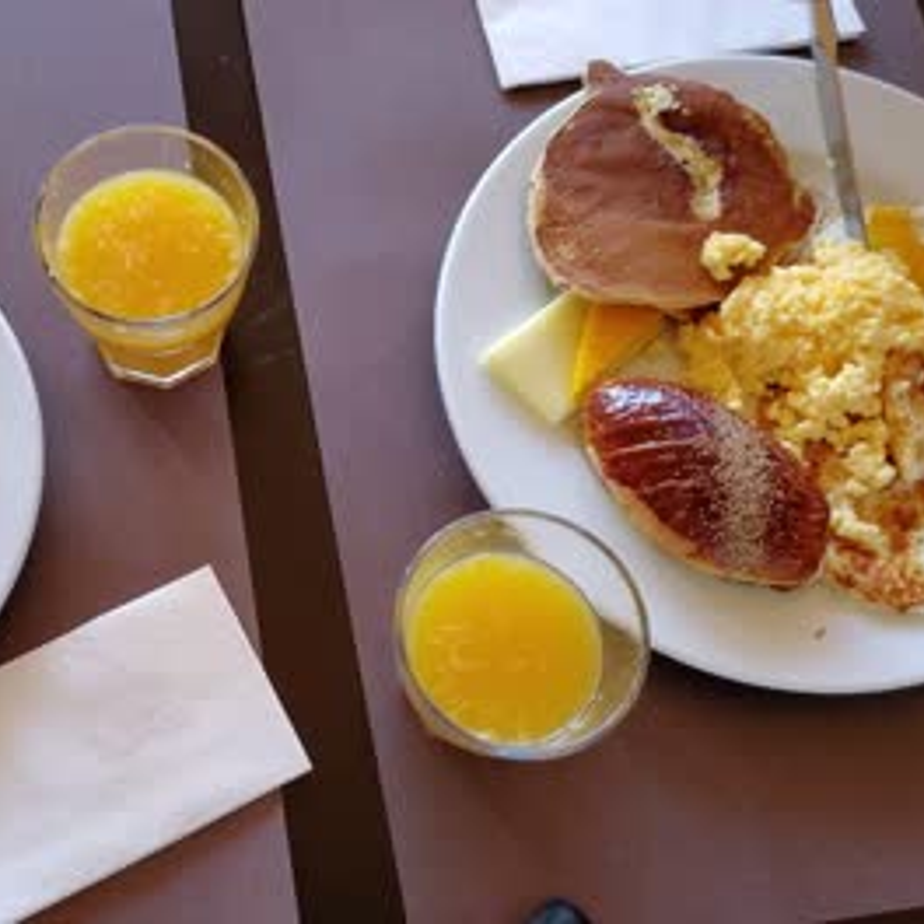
Prompt: What is the direct line distance between the spot at pixel column 869, row 505 and the glass of orange juice @ column 148, row 246 (millimeters)? Leave out the unit.
Response: 301

Prompt: distance the spot at pixel column 96, row 64 and the scrambled egg @ column 852, row 372
Report lengths in millimeters. Leave out the unit.
Response: 351

Prompt: Range to the scrambled egg @ column 852, row 372 (millimeters)? Leave out the unit.
Response: 752

Prompt: how far away is the glass of orange juice @ column 148, row 246 from the camera in this shot
Report lengths in millimeters. Leave out the unit.
Response: 775

Prompt: Estimate the distance from the camera to the spot at pixel column 96, row 64. Report lengths in millimeters. Leave out the unit.
Response: 859

Prompt: What's the depth to the spot at pixel column 99, row 407 (millimeters)? Leave out the unit.
Response: 795

Prompt: Quick check: how far is the spot at pixel column 75, row 771 from the spot at pixel column 99, row 407 (millimeters)? Leave out the unit.
Response: 154

